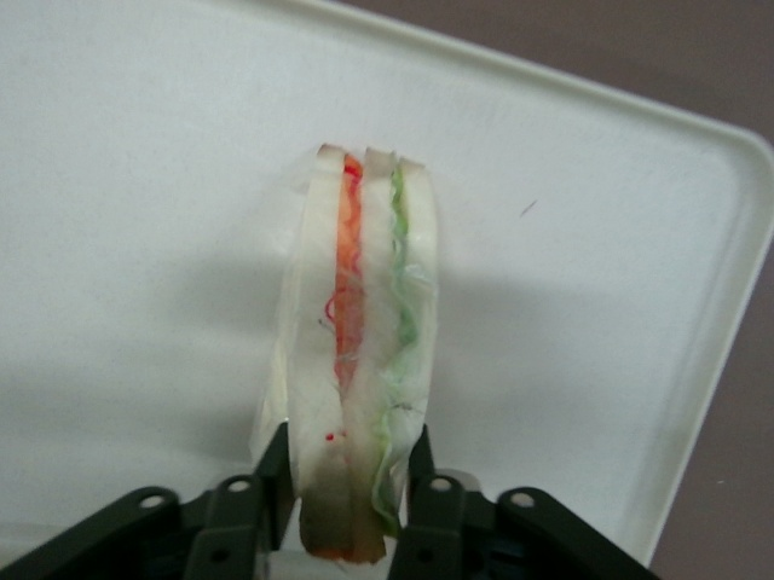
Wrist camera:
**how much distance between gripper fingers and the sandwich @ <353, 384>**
39 millimetres

